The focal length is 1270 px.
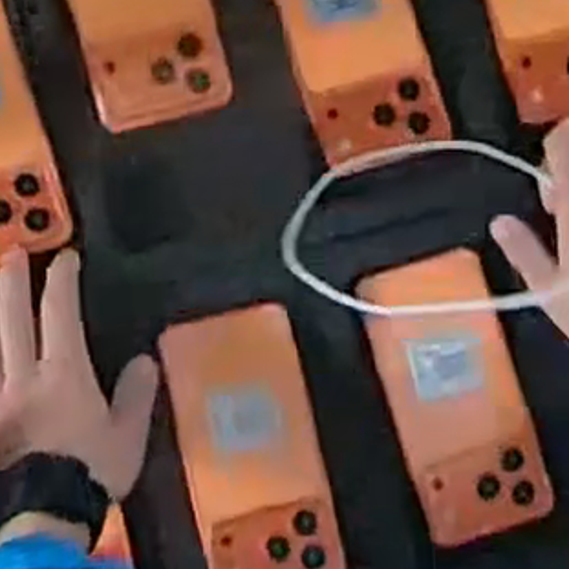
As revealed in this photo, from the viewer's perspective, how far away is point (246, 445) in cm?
73.3

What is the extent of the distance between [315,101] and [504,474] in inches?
9.63

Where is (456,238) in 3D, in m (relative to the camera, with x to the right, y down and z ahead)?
(0.102, -0.027, 0.752)

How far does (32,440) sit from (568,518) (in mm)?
312

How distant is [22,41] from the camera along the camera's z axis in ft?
2.433

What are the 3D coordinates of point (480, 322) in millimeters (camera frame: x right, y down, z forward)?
(114, 22, 736)

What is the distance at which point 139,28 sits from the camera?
72.9 cm

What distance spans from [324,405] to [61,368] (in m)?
0.164

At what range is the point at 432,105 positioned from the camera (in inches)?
29.29

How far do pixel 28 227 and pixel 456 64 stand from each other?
266 millimetres

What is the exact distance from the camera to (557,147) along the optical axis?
698 millimetres

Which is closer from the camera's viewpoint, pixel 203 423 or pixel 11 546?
pixel 11 546

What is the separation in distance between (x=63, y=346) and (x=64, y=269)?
0.053 m

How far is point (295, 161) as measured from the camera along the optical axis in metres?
0.751

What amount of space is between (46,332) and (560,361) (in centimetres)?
29.5

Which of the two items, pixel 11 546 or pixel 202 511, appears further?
pixel 202 511

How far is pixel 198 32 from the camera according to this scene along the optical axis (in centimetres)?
73.3

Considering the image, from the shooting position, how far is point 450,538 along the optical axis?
2.399 ft

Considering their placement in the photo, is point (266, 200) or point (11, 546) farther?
point (266, 200)

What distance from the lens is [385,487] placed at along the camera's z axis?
739 millimetres

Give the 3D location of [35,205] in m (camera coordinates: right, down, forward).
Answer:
(-0.142, -0.045, 0.733)
